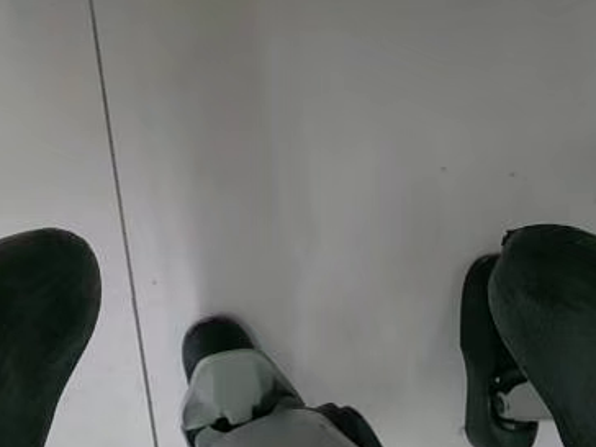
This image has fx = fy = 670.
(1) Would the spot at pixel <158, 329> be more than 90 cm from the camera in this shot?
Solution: No.
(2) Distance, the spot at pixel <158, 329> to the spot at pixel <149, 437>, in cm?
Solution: 10.0 cm.
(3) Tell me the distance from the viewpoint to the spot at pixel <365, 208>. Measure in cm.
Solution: 64.1 cm.
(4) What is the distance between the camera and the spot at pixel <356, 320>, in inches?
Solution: 25.0 in.
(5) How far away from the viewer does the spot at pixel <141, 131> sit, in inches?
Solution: 24.3 in.
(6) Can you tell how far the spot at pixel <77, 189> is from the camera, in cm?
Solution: 60.6 cm.
